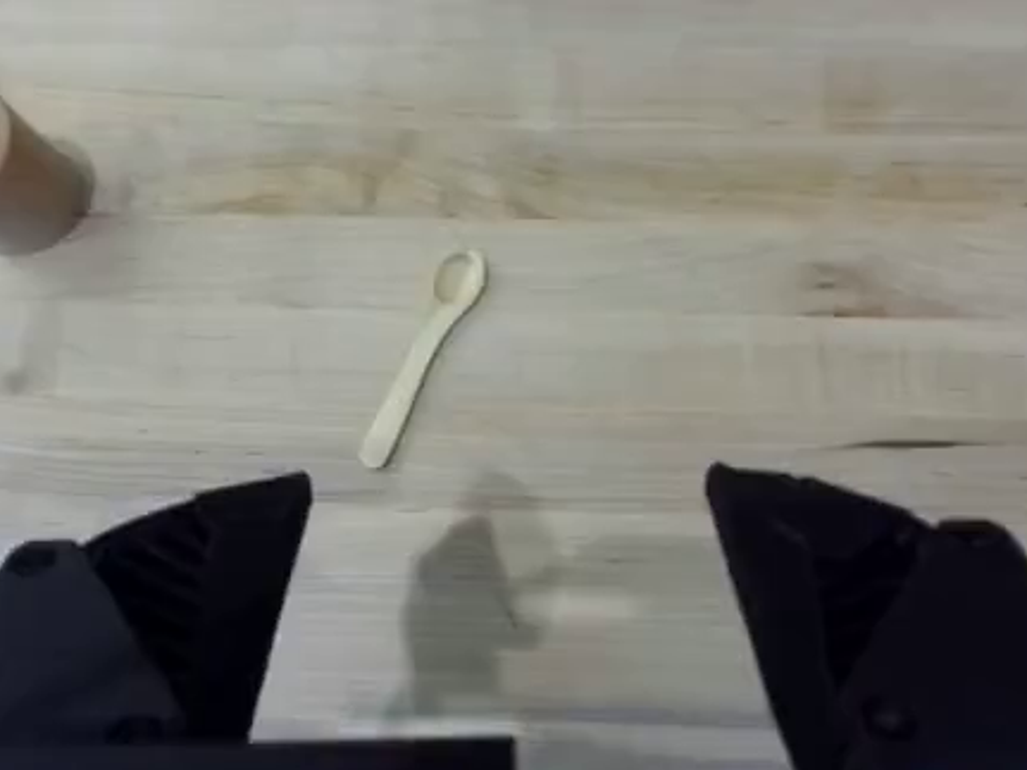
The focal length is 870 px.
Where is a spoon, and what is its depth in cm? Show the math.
Pixel: (422, 358)
Edges: (367, 467), (475, 250)
Apparent size = √((475 − 367)² + (467 − 250)²) = 242 px
Actual size ≈ 11.2 cm
Depth = focal length × actual size ÷ apparent size = 870 × 11.2 ÷ 242 = 40.3 cm
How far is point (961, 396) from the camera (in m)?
0.385
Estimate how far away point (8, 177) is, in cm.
37.2
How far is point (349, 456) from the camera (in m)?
0.391
